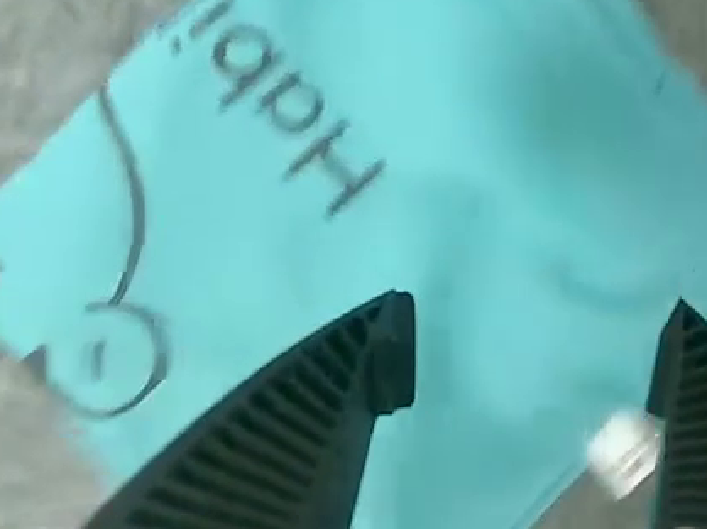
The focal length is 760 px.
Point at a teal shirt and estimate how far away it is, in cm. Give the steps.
Position in the image: (420, 124)
Edge pixels: (171, 20), (590, 442)
Apparent span = √((590 − 171)² + (442 − 20)²) = 595 px
True span ≈ 15.0 cm
Depth = focal length × true span / apparent span = 760 × 15.0 / 595 = 19.2 cm
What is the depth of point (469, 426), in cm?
19.6
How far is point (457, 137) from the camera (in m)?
0.19
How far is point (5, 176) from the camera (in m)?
0.20
